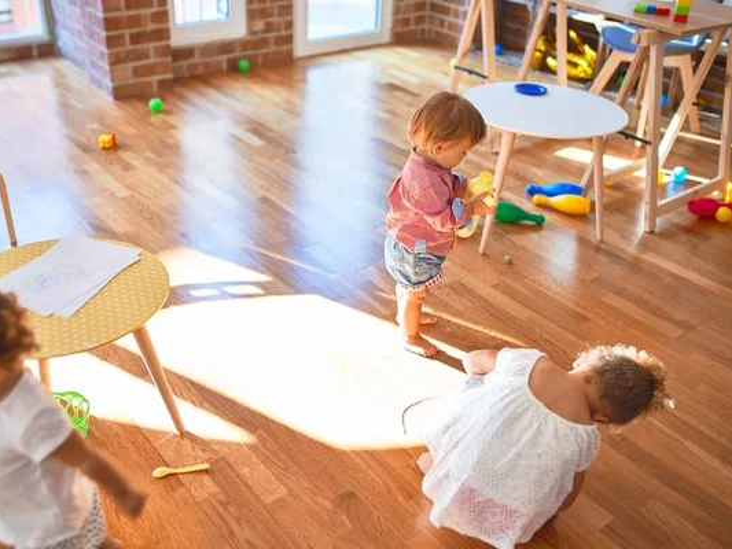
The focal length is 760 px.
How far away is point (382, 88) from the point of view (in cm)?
416

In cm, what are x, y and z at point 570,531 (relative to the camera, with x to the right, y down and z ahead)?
(43, 55, 160)

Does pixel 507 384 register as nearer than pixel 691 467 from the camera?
Yes

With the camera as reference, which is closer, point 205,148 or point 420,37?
point 205,148

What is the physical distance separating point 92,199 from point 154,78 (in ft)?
4.27

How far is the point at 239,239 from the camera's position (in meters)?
2.62

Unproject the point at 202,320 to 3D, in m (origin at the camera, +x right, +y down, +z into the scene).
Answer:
(-0.47, 0.13, 2.18)

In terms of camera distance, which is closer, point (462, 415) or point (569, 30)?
point (462, 415)

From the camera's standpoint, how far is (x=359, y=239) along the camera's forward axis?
8.75ft

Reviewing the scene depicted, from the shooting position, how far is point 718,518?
1659mm

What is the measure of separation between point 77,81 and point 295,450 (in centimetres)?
295

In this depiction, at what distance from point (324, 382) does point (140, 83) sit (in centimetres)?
248

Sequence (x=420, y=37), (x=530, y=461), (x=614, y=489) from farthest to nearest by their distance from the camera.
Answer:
(x=420, y=37), (x=614, y=489), (x=530, y=461)

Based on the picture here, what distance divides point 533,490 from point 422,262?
714mm

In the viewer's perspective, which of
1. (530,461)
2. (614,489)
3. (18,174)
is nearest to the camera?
(530,461)

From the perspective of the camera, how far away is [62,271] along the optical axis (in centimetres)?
157

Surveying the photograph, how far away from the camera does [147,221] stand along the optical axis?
2.69 metres

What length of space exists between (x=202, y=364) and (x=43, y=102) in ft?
7.48

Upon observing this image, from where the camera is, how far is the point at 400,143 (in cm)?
347

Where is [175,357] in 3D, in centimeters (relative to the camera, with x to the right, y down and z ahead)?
(-51, 22, 203)

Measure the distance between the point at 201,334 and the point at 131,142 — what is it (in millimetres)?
1518

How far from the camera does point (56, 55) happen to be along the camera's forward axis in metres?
4.31

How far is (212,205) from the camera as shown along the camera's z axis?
2.83 meters
